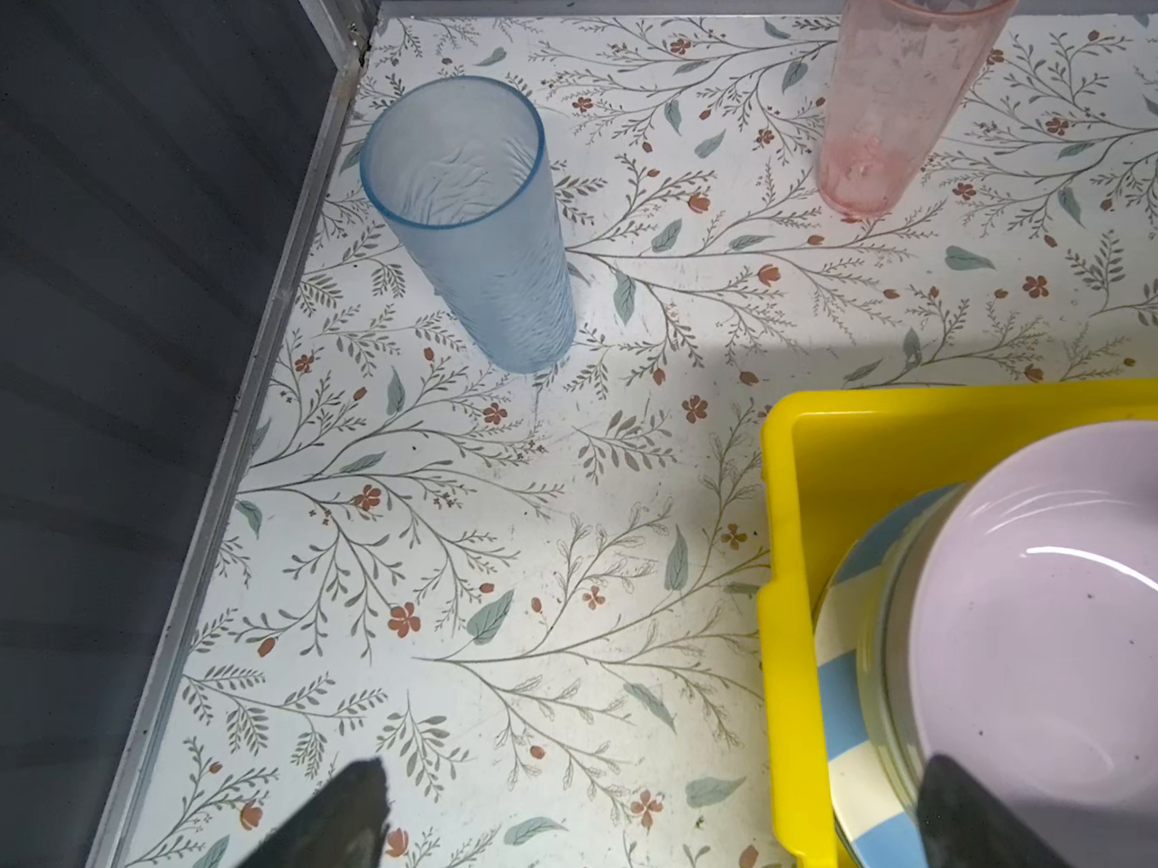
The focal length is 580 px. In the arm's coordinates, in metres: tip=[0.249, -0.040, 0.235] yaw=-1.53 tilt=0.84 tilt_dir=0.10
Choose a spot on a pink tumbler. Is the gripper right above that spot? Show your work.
Pink tumbler: at (903, 83)
Going straight down, the gripper lands at: (666, 732)
Error right in the picture ≈ 0.132 m
Error up in the picture ≈ 0.295 m
Picture right, in the arm's axes = (cos(yaw), sin(yaw)) = (cos(-1.53), sin(-1.53)) = (0.041, -0.999)
Picture up, in the arm's axes = (-sin(yaw), cos(yaw)) = (0.999, 0.041)
Move = error right × picture right + error up × picture up = 0.132 × (0.041, -0.999) + 0.295 × (0.999, 0.041) = (0.300, -0.120) m
New position = tip + move = (0.249, -0.040) + (0.300, -0.120) = (0.549, -0.160) m
Distance to move = √(0.300² + (-0.120)²) = 0.323 m
Lined up (within 0.02 m)? 0.323 ≥ 0.02, so no
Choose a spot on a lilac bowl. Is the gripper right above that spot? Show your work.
Lilac bowl: at (1111, 659)
Going straight down, the gripper lands at: (666, 732)
Error right in the picture ≈ 0.171 m
Error up in the picture ≈ 0.026 m
Picture right, in the arm's axes = (cos(yaw), sin(yaw)) = (cos(-1.53), sin(-1.53)) = (0.041, -0.999)
Picture up, in the arm's axes = (-sin(yaw), cos(yaw)) = (0.999, 0.041)
Move = error right × picture right + error up × picture up = 0.171 × (0.041, -0.999) + 0.026 × (0.999, 0.041) = (0.033, -0.170) m
New position = tip + move = (0.249, -0.040) + (0.033, -0.170) = (0.282, -0.210) m
Distance to move = √(0.033² + (-0.170)²) = 0.173 m
Lined up (within 0.02 m)? 0.173 ≥ 0.02, so no
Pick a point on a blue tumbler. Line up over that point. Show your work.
Blue tumbler: at (480, 225)
Going straight down, the gripper lands at: (666, 732)
Error right in the picture ≈ -0.072 m
Error up in the picture ≈ 0.191 m
Picture right, in the arm's axes = (cos(yaw), sin(yaw)) = (cos(-1.53), sin(-1.53)) = (0.041, -0.999)
Picture up, in the arm's axes = (-sin(yaw), cos(yaw)) = (0.999, 0.041)
Move = error right × picture right + error up × picture up = -0.072 × (0.041, -0.999) + 0.191 × (0.999, 0.041) = (0.188, 0.080) m
New position = tip + move = (0.249, -0.040) + (0.188, 0.080) = (0.437, 0.040) m
Distance to move = √(0.188² + 0.080²) = 0.204 m
Lined up to begin with (within 0.02 m)? 0.204 ≥ 0.02, so no
